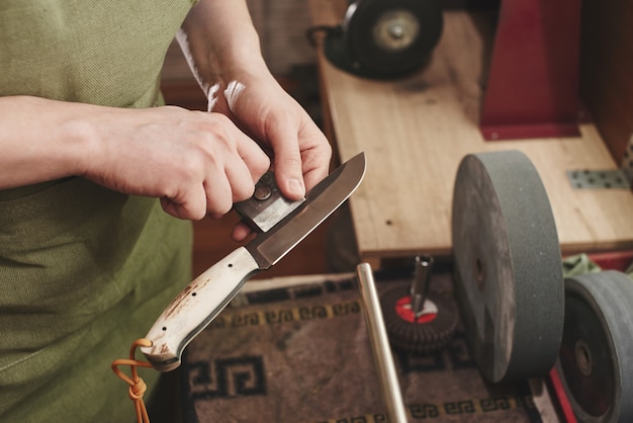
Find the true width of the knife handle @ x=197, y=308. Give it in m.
0.032 metres
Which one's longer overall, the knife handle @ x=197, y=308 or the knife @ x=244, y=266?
the knife
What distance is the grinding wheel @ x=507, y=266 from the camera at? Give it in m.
0.964 metres
